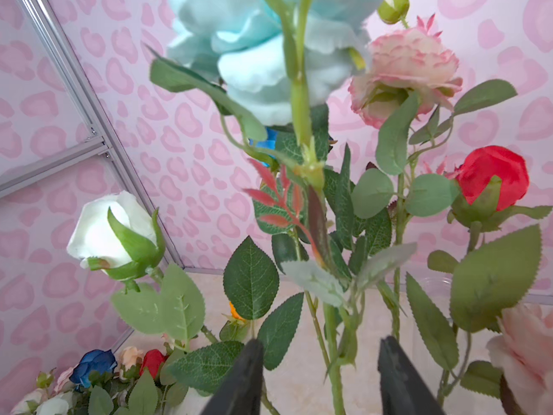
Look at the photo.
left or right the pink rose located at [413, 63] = right
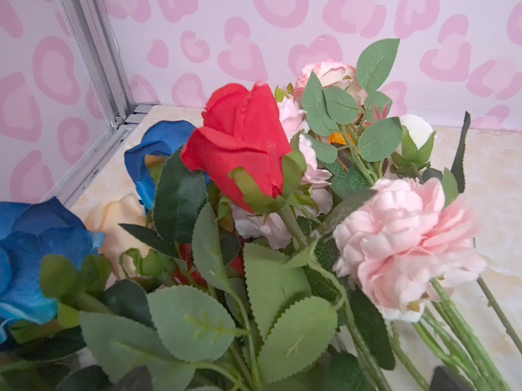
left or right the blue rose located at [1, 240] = left
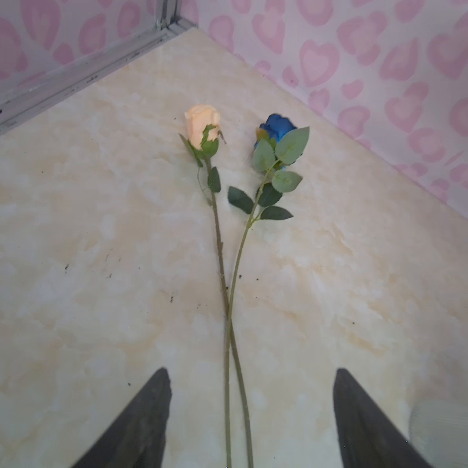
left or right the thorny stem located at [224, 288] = left
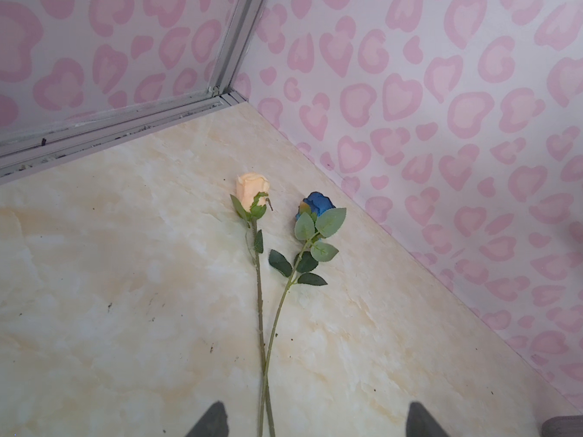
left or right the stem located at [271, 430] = left
